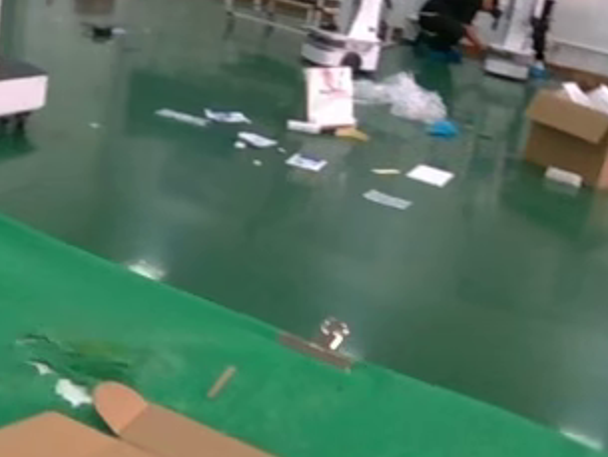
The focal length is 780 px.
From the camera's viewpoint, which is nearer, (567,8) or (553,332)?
(553,332)

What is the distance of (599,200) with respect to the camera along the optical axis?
157.68 inches

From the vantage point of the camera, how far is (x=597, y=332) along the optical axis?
270.0cm

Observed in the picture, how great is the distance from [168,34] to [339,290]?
342.0 cm

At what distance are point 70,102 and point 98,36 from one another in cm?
142.9

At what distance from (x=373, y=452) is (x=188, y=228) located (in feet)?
7.382

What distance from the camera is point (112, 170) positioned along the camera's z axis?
124.15 inches

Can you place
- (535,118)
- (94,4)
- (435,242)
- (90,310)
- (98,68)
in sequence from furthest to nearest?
(94,4) → (98,68) → (535,118) → (435,242) → (90,310)

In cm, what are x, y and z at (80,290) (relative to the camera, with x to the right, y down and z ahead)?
(-21.5, 5.9, 76.3)

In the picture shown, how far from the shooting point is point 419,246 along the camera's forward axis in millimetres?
3060

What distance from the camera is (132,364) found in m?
0.666

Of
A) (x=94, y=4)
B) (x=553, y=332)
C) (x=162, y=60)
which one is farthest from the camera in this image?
(x=94, y=4)

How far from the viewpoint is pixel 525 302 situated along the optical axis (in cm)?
280.3

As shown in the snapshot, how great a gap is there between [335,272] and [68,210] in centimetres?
96.1

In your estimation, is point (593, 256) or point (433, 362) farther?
point (593, 256)

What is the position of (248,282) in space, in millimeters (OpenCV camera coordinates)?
(-180, 169, 2549)

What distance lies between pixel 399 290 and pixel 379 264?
0.175 m

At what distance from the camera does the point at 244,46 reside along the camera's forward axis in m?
5.593

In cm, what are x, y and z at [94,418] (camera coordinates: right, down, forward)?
(-15.5, 14.0, 59.6)

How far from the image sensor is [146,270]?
2490 millimetres

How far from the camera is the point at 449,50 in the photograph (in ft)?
20.867

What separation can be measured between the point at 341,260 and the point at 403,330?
1.449 feet

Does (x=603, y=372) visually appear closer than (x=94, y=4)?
Yes
